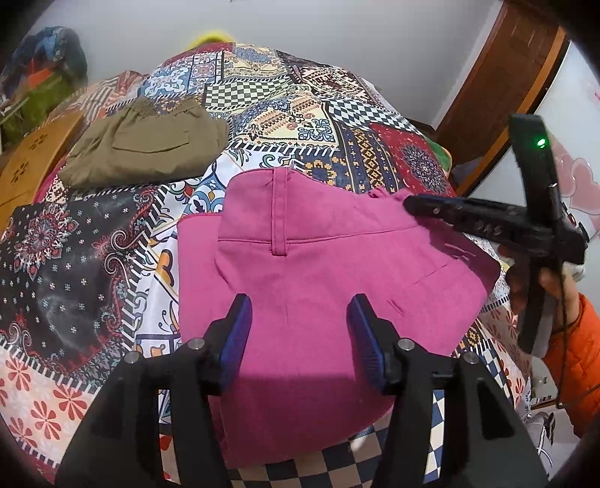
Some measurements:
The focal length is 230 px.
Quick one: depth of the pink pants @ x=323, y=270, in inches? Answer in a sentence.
The range from the camera to the pink pants @ x=323, y=270 is 5.1 in.
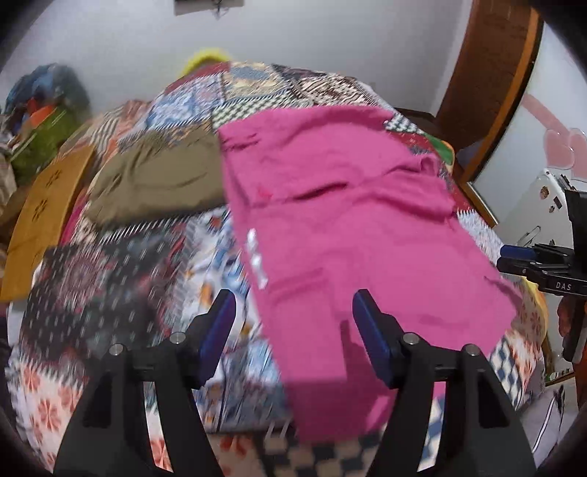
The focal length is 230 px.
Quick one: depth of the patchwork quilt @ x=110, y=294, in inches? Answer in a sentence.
The range from the camera to the patchwork quilt @ x=110, y=294 is 6.5 in.
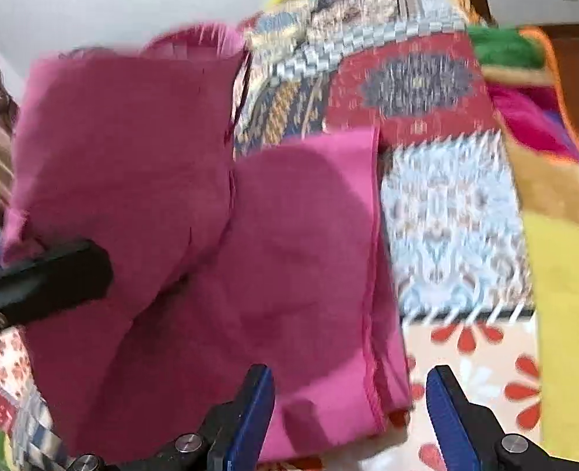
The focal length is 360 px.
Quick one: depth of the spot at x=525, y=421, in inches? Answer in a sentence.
The range from the camera to the spot at x=525, y=421 is 4.0 in.
